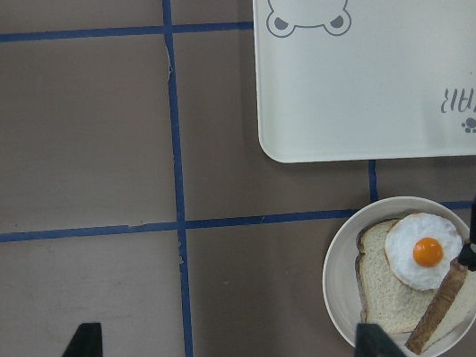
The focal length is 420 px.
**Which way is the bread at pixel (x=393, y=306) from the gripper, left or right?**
right

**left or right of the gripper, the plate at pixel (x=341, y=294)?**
right

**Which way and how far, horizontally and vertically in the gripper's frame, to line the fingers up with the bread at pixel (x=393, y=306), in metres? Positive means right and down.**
0.224, 0.126

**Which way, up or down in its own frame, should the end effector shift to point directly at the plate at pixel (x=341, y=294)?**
down

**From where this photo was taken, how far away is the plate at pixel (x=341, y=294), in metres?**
0.507

